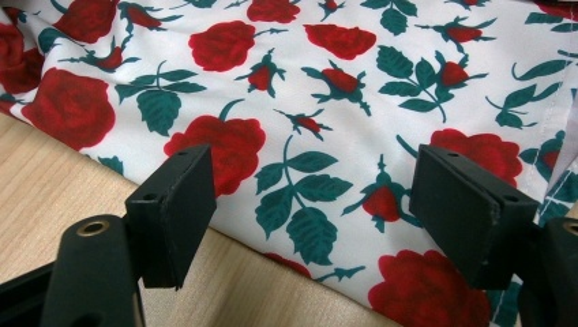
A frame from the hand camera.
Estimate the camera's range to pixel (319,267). Its depth is about 9.4 centimeters.
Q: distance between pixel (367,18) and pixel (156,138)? Looks like 11.5 centimeters.
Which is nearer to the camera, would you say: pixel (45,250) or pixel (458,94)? Pixel (45,250) is the nearer one.
